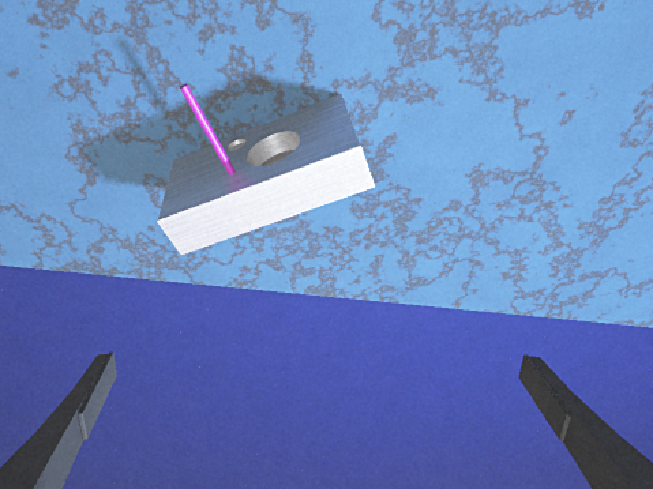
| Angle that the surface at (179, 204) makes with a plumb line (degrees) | 1 |
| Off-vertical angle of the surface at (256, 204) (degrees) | 90 |
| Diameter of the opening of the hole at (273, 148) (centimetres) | 4 |
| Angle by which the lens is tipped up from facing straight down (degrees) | 41 |
